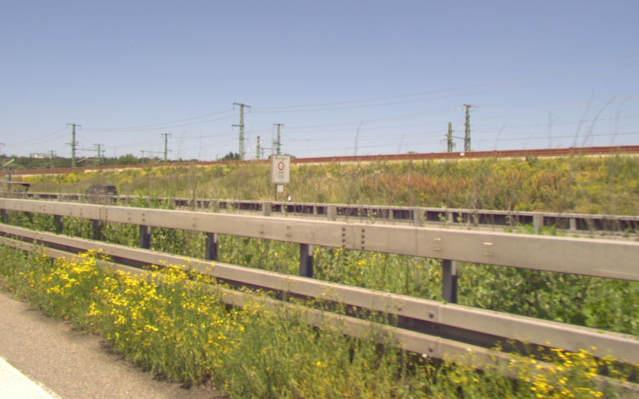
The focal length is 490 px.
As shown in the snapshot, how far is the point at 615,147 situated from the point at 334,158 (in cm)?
2234

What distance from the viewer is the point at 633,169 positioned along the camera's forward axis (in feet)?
85.5

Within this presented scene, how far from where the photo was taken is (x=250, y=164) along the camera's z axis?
49.4 m

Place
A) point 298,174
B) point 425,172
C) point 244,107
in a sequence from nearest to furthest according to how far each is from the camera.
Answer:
point 425,172, point 298,174, point 244,107

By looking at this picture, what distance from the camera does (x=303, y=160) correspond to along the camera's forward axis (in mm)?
47031

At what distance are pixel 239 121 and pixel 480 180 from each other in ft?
162

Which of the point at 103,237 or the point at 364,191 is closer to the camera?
the point at 103,237

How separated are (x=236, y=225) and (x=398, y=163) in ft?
103

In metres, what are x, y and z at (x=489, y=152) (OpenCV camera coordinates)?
(12.19, -3.34, 34.77)

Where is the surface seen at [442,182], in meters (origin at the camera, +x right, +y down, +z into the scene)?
(7.47, -1.04, 29.60)

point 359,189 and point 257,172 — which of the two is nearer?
point 359,189

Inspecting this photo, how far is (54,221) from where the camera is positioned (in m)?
7.64

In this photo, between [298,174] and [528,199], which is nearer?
[528,199]

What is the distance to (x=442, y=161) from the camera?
122 ft

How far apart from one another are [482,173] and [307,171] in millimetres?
16616

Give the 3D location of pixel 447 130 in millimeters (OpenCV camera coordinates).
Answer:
(17814, -9363, 67335)

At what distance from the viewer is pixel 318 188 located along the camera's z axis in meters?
35.9

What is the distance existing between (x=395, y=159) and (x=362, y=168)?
2792 millimetres

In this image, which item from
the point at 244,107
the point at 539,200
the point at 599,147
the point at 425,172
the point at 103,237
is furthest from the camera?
the point at 244,107

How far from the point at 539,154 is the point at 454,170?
5.58 m

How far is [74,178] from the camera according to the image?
77.5 m

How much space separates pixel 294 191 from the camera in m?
37.8

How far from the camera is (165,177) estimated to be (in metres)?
56.8
